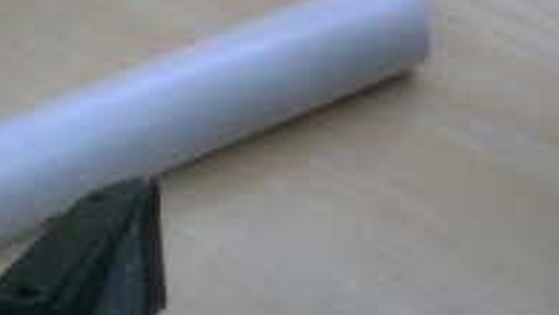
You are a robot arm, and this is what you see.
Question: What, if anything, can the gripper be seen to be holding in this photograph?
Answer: The gripper is not visibly holding anything.

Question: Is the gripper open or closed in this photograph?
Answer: Unclear; only one finger is visible.

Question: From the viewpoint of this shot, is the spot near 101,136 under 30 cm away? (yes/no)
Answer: yes

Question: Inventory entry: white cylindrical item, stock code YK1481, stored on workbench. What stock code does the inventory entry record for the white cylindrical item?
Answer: YK1481

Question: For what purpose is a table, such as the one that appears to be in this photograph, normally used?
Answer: A table is normally used to support objects at a convenient height.

